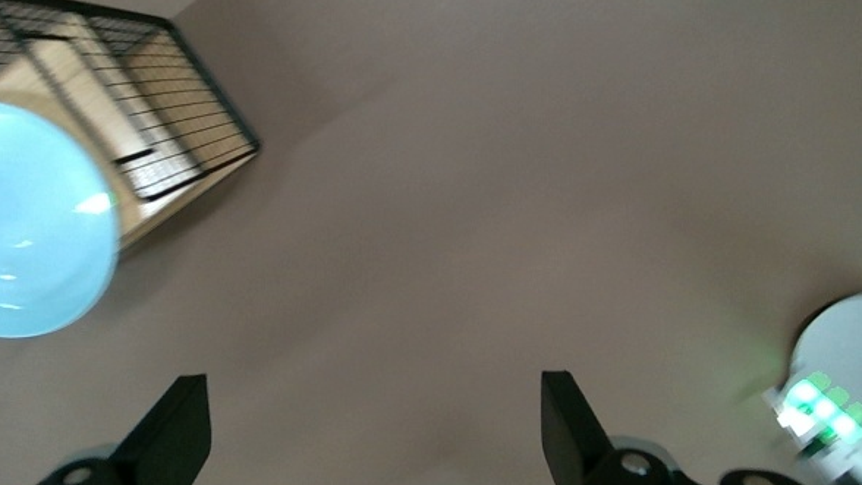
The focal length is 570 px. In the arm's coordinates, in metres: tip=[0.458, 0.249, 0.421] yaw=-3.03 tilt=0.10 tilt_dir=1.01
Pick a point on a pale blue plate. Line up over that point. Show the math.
Pale blue plate: at (30, 223)
Going straight down, the gripper lands at: (424, 152)
Error right in the picture ~ -0.295 m
Error up in the picture ~ -0.024 m
Picture right, in the arm's axes = (cos(yaw), sin(yaw)) = (cos(-3.03), sin(-3.03)) = (-0.994, -0.111)
Picture up, in the arm's axes = (-sin(yaw), cos(yaw)) = (0.111, -0.994)
Move = error right * picture right + error up * picture up = -0.295 * (-0.994, -0.111) + (-0.024) * (0.111, -0.994) = (0.291, 0.057) m
Target = tip + move = (0.458, 0.249) + (0.291, 0.057) = (0.749, 0.306) m
Distance to move = sqrt(0.291**2 + 0.057**2) = 0.297 m
Lined up before the move (within 0.02 m)? 0.297 >= 0.02, so no
